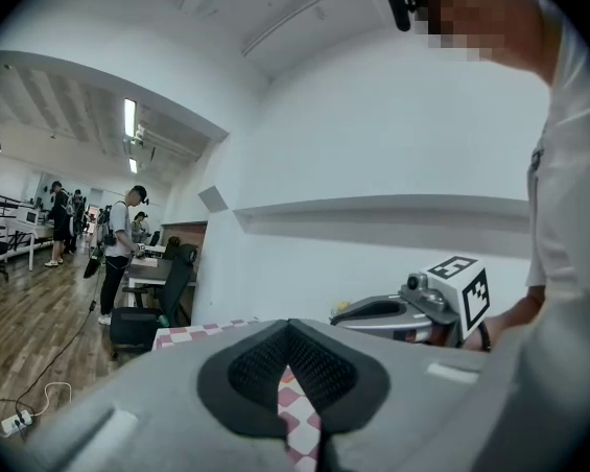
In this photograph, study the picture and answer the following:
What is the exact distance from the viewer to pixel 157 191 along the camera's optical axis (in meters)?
4.551

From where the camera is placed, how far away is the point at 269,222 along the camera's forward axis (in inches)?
43.67

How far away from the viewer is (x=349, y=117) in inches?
26.89

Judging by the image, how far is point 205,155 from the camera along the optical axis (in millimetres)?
2601

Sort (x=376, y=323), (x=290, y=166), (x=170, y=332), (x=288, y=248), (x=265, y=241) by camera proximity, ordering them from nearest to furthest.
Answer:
(x=376, y=323) < (x=170, y=332) < (x=290, y=166) < (x=288, y=248) < (x=265, y=241)

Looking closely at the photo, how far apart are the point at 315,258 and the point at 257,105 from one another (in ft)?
5.339

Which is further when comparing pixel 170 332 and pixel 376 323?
pixel 170 332

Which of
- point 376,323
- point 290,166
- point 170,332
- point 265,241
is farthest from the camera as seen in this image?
point 265,241

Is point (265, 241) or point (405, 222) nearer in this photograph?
point (405, 222)

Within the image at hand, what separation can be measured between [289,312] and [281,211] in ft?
2.023

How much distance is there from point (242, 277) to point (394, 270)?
3.339 feet

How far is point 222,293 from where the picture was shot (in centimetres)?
108.8

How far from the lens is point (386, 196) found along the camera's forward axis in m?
0.522

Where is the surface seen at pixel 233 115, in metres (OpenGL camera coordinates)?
(-0.538, 1.091, -1.174)

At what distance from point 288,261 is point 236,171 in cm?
83.1

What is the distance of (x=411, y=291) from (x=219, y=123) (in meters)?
1.573

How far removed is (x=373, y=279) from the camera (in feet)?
2.061

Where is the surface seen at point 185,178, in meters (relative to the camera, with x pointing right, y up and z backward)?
(-2.720, 1.491, -3.353)

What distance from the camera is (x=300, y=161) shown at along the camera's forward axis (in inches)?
32.05

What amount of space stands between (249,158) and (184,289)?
1.165 metres

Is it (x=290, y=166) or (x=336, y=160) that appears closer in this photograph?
(x=336, y=160)

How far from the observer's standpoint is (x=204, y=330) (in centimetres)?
65.6

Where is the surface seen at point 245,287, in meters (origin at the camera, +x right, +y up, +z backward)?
(-0.369, -0.389, -1.114)
